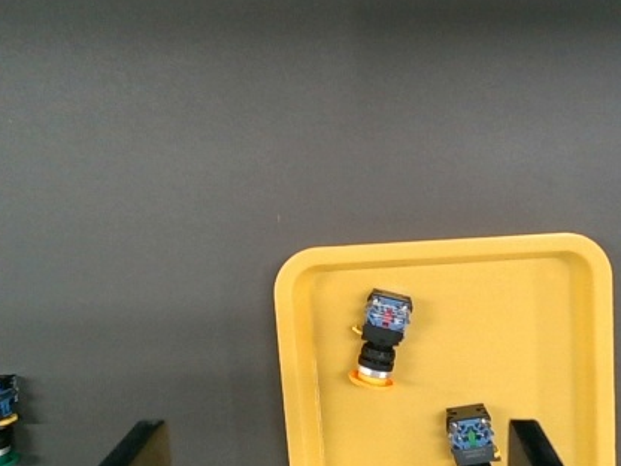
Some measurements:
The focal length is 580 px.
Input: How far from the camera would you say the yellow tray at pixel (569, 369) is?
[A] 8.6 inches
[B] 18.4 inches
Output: B
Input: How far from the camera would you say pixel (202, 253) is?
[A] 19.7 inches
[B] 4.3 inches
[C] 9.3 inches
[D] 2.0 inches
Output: A
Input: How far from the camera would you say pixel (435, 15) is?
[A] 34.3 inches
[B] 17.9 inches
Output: B
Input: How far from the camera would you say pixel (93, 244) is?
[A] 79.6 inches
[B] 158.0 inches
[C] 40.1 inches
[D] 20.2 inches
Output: D
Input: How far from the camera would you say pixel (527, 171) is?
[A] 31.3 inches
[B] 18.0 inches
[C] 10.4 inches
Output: B
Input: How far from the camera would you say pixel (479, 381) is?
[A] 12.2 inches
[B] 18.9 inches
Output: B
